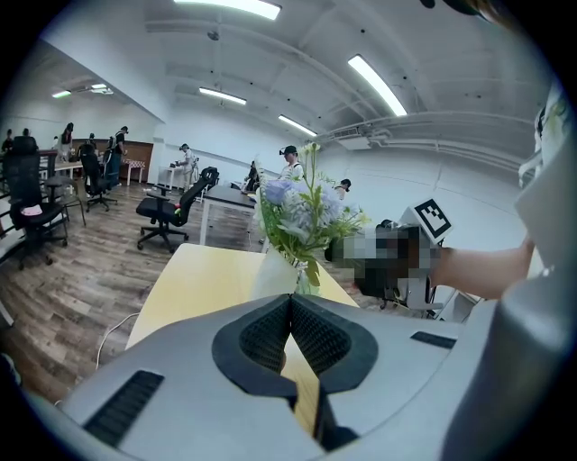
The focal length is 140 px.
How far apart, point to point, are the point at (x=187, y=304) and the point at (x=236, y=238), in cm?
222.1
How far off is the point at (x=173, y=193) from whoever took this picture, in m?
3.653
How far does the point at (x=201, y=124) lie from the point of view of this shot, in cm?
363.2
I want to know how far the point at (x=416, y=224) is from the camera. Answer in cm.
14.4
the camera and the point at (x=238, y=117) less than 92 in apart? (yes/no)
no
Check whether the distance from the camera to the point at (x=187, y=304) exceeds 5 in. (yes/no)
yes
